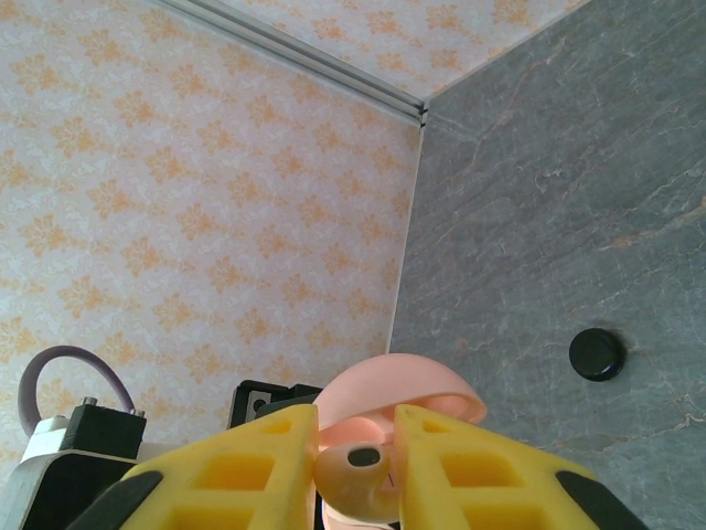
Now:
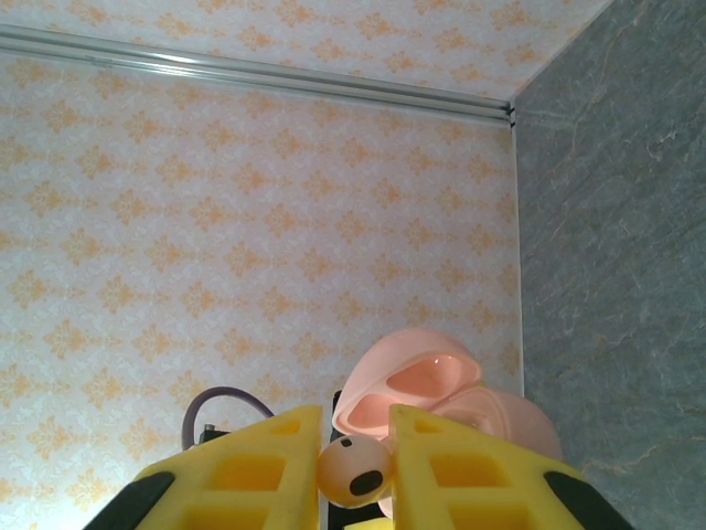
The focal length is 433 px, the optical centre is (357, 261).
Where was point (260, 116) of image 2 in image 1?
[162, 41]
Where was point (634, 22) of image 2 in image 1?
[548, 61]
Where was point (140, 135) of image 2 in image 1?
out of view
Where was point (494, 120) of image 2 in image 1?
[407, 116]
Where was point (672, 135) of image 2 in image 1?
[557, 172]
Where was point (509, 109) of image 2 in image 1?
[422, 109]
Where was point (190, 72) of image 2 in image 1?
out of view
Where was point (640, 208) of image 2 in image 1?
[519, 231]
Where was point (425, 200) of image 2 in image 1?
[325, 178]
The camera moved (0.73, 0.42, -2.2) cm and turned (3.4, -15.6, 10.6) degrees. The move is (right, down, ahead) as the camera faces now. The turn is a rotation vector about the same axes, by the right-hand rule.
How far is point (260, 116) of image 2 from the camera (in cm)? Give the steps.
In image 1: (162, 41)
Lens distortion: small
Corrected for the turn = (162, 41) rotated by (-3.4, 15.6, -10.6) degrees = (264, 114)
Disparity in x = 264 - 260 = 4 px, too small to triangulate
Depth ≈ 77.8 cm
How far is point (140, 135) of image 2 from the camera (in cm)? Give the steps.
In image 1: out of view, so can't triangulate
Depth ≈ 73.3 cm
